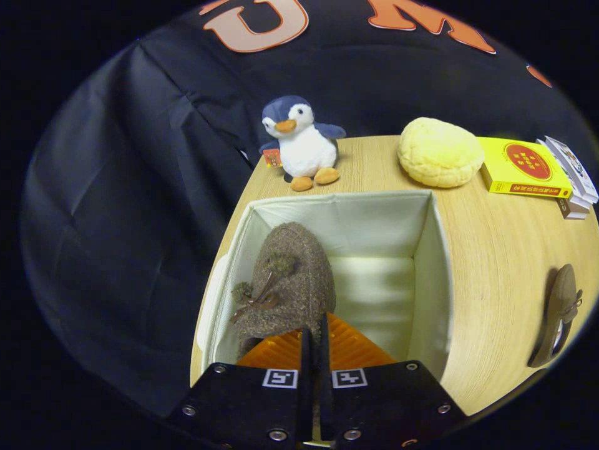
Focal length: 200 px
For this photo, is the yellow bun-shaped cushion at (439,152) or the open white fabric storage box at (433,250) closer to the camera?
open white fabric storage box
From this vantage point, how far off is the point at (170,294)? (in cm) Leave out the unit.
58.6
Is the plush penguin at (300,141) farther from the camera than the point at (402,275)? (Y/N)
Y
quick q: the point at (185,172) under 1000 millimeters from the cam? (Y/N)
Y
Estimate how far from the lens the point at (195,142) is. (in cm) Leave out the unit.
64.6
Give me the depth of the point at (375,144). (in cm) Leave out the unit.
45.1
